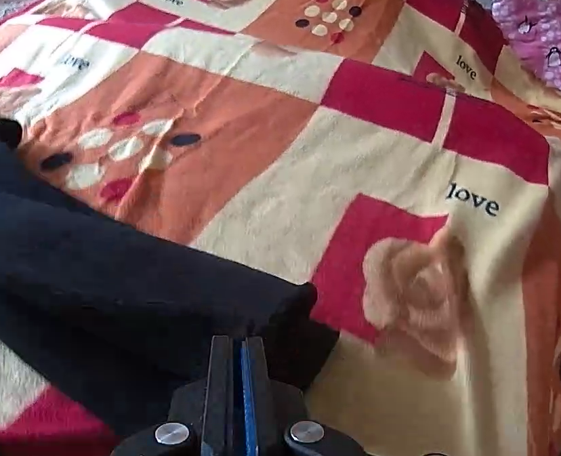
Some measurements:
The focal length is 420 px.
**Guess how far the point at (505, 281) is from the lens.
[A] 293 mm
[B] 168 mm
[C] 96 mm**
A

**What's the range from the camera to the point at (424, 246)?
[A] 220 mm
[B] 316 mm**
B

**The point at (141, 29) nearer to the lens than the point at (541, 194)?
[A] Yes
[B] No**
B

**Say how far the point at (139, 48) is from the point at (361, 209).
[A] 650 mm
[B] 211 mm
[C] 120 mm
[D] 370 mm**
D

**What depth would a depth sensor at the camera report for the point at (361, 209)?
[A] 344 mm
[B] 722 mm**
A

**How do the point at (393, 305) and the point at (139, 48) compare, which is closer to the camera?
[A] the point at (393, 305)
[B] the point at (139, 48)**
A

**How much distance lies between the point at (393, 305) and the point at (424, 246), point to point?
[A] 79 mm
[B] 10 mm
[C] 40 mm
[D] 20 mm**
A

